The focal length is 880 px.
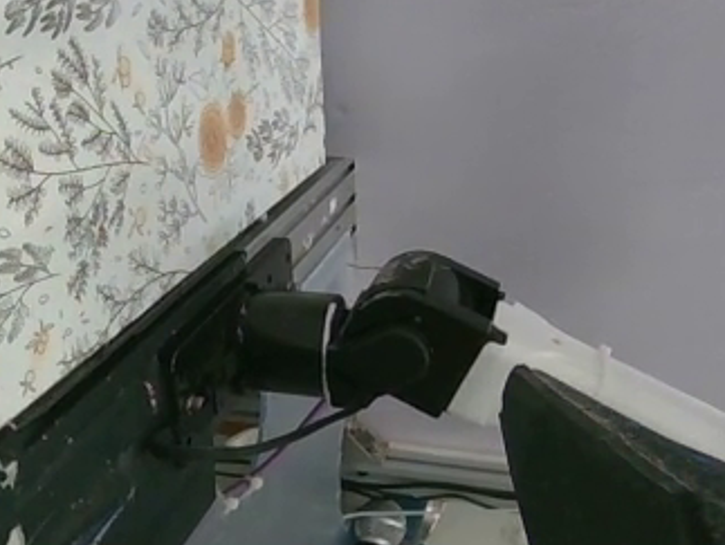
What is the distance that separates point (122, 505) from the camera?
40.3cm

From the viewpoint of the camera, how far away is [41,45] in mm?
319

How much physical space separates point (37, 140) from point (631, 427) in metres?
0.265

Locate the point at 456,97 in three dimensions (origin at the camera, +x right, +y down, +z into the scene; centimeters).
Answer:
(7.6, -14.3, 73.9)

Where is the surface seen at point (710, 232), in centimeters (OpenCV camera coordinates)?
(27.4, -3.2, 73.5)

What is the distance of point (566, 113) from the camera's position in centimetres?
72.4

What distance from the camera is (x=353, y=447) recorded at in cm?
85.2

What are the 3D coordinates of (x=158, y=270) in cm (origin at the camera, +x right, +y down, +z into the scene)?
(-10.1, -0.1, 42.9)

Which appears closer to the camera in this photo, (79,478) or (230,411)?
(79,478)

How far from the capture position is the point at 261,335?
0.512m

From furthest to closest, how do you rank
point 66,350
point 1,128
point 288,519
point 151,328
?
point 288,519 > point 151,328 > point 66,350 > point 1,128

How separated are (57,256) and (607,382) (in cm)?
29.0

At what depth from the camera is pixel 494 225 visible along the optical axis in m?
0.778

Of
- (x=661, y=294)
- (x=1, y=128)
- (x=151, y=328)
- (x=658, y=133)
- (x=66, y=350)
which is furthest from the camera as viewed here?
(x=661, y=294)

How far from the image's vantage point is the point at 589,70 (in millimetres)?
707

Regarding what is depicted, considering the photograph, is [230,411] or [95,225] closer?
[95,225]

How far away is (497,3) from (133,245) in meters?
0.416

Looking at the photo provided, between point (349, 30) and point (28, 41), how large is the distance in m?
0.451

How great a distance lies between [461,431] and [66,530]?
1.800 ft

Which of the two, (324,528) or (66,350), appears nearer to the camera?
(66,350)

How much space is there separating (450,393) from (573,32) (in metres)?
0.346

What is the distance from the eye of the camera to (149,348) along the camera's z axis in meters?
0.423

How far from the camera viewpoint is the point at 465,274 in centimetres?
51.1
